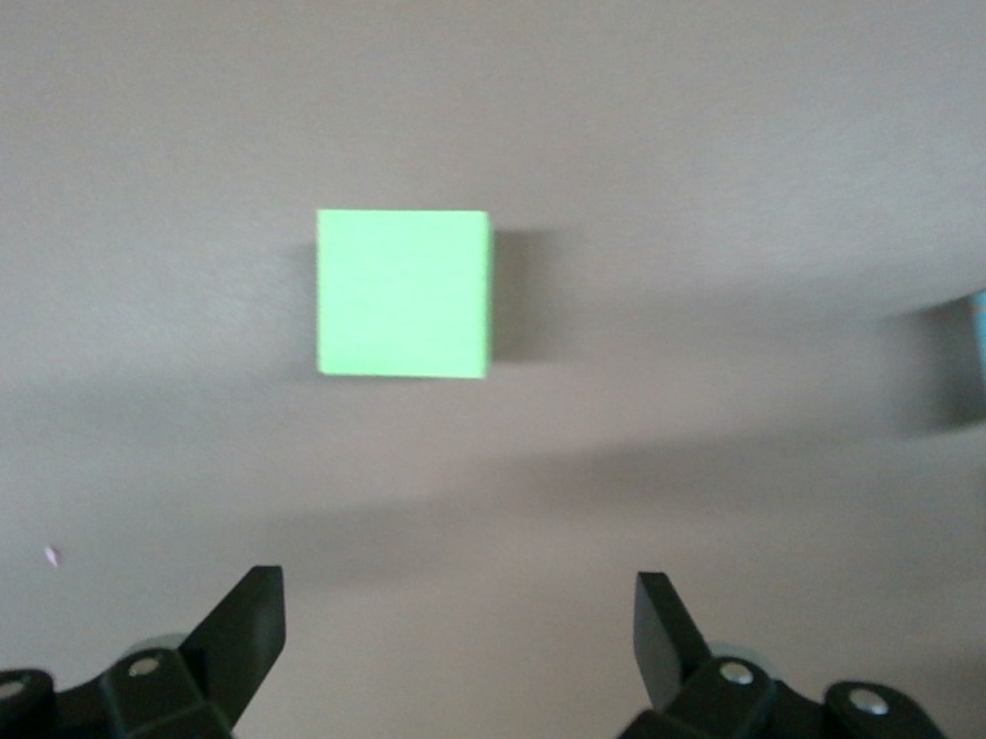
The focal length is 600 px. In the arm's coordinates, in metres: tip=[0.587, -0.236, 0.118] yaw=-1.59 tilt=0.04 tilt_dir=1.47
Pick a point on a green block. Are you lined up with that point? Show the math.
Green block: at (402, 273)
Spot straight below the gripper: (485, 485)
Gap right in the image ≈ -0.025 m
Gap up in the image ≈ 0.096 m
Image right, in the arm's axes = (cos(yaw), sin(yaw)) = (cos(-1.59), sin(-1.59)) = (-0.019, -1.000)
Image up, in the arm's axes = (-sin(yaw), cos(yaw)) = (1.000, -0.019)
Move = gap right × image right + gap up × image up = -0.025 × (-0.019, -1.000) + 0.096 × (1.000, -0.019) = (0.096, 0.023) m
New position = tip + move = (0.587, -0.236) + (0.096, 0.023) = (0.683, -0.213) m
Length of the move = √(0.096² + 0.023²) = 0.099 m
Lined up (within 0.02 m)? 0.099 ≥ 0.02, so no
